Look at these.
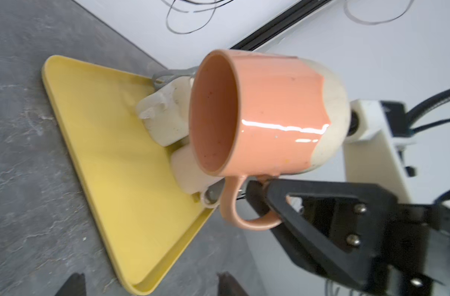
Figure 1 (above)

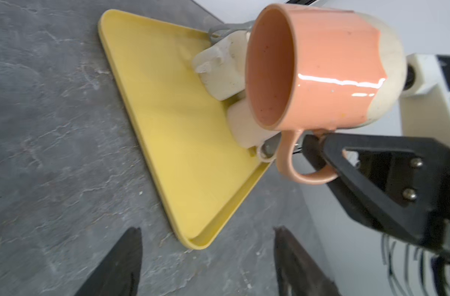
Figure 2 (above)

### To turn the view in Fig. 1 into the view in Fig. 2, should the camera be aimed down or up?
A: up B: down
B

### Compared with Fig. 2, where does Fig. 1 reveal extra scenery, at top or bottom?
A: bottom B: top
B

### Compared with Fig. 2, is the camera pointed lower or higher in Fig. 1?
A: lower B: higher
B

